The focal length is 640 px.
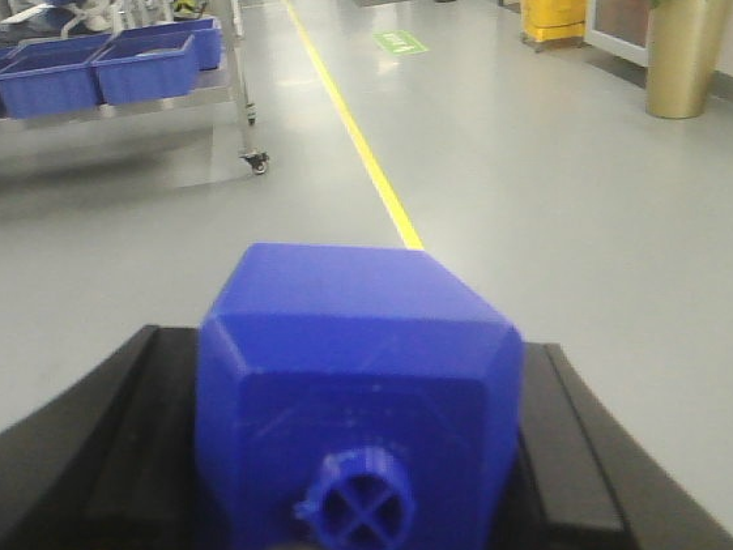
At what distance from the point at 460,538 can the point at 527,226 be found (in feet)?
6.878

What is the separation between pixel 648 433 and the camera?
139.6 cm

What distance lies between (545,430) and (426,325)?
0.076 feet

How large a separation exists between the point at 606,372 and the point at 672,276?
0.461 meters

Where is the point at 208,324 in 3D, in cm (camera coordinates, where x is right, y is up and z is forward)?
(-2.1, -0.7, 8.5)

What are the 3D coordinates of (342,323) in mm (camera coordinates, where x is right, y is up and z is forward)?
(-3, -6, 83)

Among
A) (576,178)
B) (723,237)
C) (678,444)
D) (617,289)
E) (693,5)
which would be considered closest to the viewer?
(678,444)

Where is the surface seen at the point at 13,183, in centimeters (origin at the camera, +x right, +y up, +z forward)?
(-156.4, 40.6, 278.1)

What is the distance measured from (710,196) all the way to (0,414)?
220.5 cm

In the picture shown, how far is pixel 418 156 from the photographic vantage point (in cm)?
264.5

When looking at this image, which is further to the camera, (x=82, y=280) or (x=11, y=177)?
(x=11, y=177)

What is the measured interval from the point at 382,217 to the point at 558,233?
0.584 m

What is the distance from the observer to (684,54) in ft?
8.669

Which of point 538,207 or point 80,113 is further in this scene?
point 80,113

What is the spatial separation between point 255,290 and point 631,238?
6.826 feet

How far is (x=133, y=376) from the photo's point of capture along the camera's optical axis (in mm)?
93

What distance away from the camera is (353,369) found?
0.076 m

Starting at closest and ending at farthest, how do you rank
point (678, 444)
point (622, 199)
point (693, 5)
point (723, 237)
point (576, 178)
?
point (678, 444), point (723, 237), point (622, 199), point (576, 178), point (693, 5)

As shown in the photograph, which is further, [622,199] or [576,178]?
[576,178]

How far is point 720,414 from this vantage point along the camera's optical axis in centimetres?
142.0

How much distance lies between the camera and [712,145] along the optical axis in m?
2.471

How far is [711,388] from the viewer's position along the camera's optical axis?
4.859 ft

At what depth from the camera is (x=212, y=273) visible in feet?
6.700
